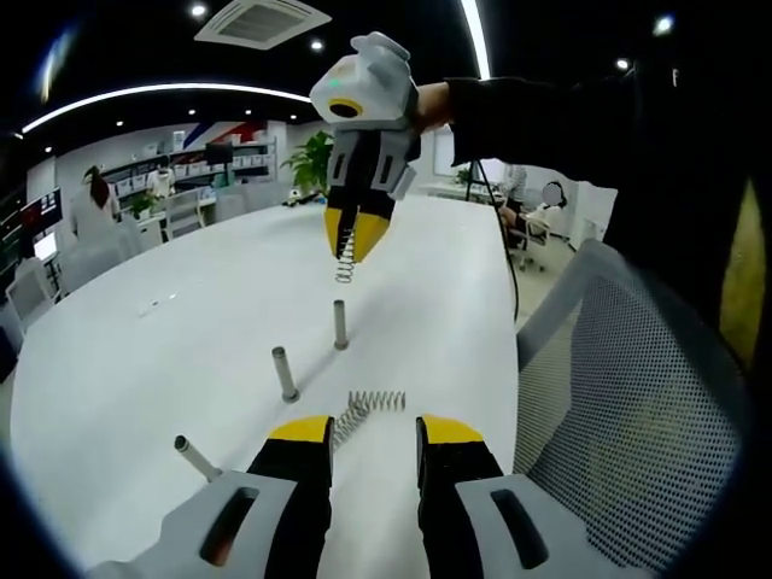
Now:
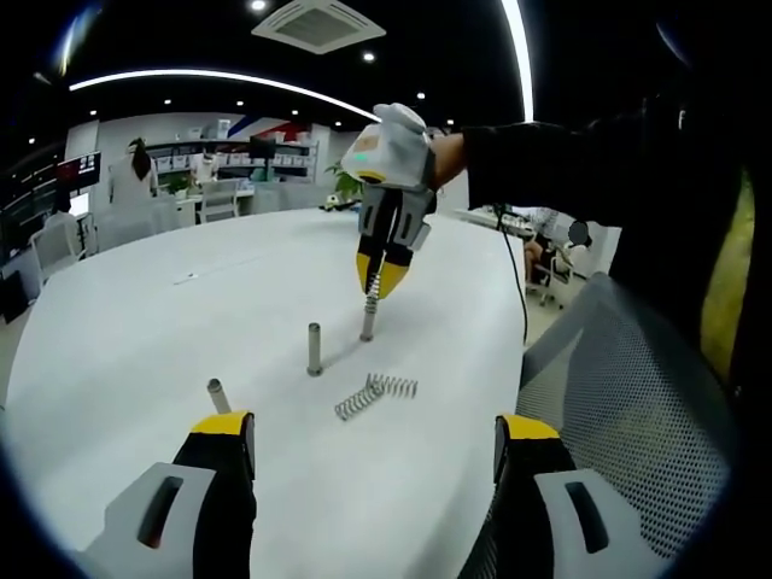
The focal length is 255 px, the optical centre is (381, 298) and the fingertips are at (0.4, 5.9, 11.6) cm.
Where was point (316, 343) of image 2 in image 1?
[285, 368]
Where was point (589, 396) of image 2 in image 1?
[599, 384]
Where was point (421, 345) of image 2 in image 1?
[403, 344]
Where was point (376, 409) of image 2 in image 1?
[364, 433]
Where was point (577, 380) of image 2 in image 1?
[582, 364]
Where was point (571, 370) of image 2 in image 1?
[573, 352]
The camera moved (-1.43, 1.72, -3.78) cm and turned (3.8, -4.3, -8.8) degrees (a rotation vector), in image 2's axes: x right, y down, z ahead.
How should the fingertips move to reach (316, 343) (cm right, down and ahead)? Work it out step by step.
Same point in image 1: (285, 368)
Lens distortion: too large to triangulate
Depth by eye ≈ 23.8 cm
Right of the camera ≈ -6.2 cm
Down from the camera ≈ 4.3 cm
Offset = (right, down, depth) - fingertips = (-6.2, 4.3, 23.8) - (0.4, 5.9, 11.6) = (-6.6, -1.6, 12.2) cm
Between the fingers? no
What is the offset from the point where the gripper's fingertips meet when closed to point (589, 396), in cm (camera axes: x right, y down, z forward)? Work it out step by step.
Same point in image 1: (599, 384)
Lens distortion: too large to triangulate
Depth by eye ≈ 16.6 cm
Right of the camera ≈ 19.5 cm
Down from the camera ≈ 9.1 cm
Offset = (right, down, depth) - fingertips = (19.5, 9.1, 16.6) - (0.4, 5.9, 11.6) = (19.1, 3.2, 5.0) cm
Between the fingers? no
